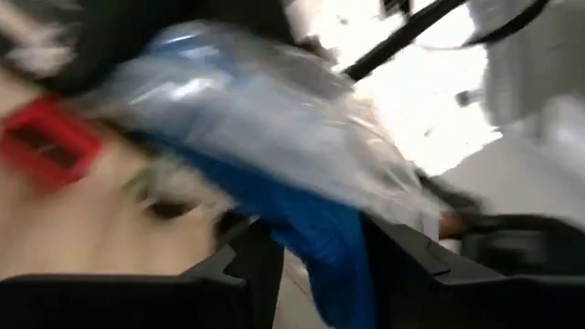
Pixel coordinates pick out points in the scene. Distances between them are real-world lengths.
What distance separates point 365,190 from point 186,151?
0.056 meters

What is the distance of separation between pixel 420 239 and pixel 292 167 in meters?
0.039

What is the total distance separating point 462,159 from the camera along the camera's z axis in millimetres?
3330

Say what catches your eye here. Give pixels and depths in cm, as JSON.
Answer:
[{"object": "bandage", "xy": [334, 247], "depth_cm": 8.6}]

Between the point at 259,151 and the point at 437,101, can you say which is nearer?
the point at 259,151

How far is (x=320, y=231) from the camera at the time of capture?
86mm

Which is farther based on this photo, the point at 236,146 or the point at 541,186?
the point at 541,186

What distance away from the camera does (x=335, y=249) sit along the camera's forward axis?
8.6cm

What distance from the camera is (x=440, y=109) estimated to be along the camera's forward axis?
3.156 meters

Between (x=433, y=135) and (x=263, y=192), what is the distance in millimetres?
3548

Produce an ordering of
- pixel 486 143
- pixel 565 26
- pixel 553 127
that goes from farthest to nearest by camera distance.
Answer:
1. pixel 486 143
2. pixel 553 127
3. pixel 565 26

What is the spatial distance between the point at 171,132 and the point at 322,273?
2.39 inches

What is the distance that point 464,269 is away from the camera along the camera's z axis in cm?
6.0

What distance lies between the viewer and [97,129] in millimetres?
555

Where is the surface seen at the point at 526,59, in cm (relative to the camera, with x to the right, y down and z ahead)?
(216.1, -100.2, 273.1)

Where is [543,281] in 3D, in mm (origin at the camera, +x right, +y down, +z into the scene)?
(30, 14, 36)

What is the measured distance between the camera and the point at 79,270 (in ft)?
1.236

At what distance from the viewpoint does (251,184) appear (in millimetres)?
87
